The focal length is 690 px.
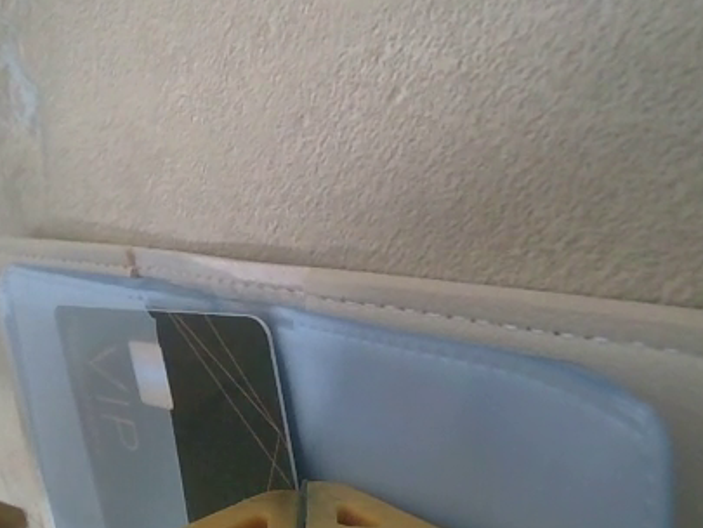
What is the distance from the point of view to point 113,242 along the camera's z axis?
12.4 cm

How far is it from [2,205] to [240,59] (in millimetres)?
94

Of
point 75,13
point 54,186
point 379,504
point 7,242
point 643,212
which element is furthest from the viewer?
point 7,242

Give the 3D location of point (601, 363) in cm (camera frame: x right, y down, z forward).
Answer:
(2.4, 1.0, 6.7)

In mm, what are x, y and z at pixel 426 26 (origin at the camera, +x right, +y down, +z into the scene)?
(7, -24, 70)

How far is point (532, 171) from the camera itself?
0.219ft

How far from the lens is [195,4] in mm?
92

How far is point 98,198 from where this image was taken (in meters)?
0.12

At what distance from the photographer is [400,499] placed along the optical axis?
8.4 centimetres

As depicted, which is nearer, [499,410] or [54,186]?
[499,410]

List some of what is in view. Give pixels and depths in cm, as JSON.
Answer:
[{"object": "card holder", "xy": [479, 452], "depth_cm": 7.5}, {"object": "black card", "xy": [219, 400], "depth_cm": 10.1}]

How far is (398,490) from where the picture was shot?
3.30 inches

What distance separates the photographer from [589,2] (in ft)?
0.20

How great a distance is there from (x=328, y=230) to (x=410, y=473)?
0.102ft

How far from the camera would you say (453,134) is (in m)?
0.07

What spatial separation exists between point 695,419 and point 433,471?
0.095 ft

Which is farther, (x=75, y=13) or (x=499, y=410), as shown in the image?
(x=75, y=13)
